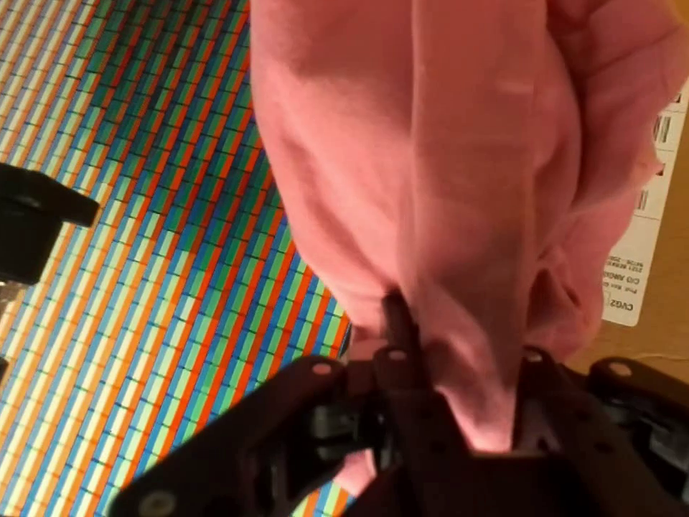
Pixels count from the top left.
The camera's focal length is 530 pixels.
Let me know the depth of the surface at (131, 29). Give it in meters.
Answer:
1.110 m
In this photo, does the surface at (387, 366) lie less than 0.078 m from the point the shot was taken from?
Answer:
nope
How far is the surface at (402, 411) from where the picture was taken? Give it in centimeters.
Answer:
9.5 cm
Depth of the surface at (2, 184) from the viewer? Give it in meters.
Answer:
0.187 m
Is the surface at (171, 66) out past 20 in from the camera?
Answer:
yep
